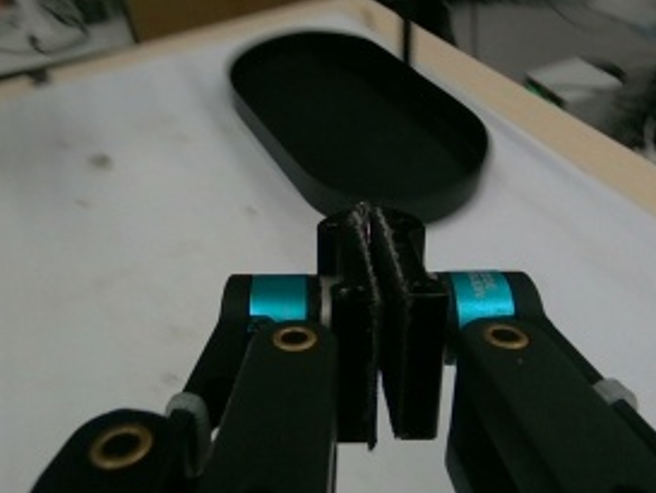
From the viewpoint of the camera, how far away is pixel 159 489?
0.048m

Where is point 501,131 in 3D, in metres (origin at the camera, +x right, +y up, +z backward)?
(0.150, 0.100, -0.455)

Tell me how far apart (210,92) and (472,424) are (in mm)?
503

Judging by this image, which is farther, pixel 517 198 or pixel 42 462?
pixel 517 198

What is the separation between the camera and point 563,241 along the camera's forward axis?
0.361 m

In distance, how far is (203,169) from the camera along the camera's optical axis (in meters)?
0.431

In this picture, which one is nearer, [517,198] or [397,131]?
[517,198]

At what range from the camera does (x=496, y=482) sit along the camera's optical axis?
65 millimetres

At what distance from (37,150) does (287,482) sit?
0.502 meters

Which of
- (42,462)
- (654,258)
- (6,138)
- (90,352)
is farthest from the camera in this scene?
(6,138)

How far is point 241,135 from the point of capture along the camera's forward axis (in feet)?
1.525

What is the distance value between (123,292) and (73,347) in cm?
4.7

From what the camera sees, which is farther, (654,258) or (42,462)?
(654,258)

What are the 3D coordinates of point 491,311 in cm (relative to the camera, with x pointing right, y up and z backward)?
(2.6, -1.0, -8.3)

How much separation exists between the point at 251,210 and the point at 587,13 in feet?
7.741

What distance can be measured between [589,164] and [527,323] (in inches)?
16.54

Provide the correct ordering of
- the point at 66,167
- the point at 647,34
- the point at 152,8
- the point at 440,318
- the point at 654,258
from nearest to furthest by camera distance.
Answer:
the point at 440,318, the point at 654,258, the point at 66,167, the point at 152,8, the point at 647,34

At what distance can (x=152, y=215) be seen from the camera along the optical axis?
1.292 ft

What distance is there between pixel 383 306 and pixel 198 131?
422 millimetres

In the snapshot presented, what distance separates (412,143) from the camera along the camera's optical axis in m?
0.447

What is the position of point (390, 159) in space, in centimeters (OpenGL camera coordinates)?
(5.1, 7.1, -43.1)

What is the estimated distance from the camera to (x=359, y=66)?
1.768 ft

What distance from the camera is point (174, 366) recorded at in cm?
30.1
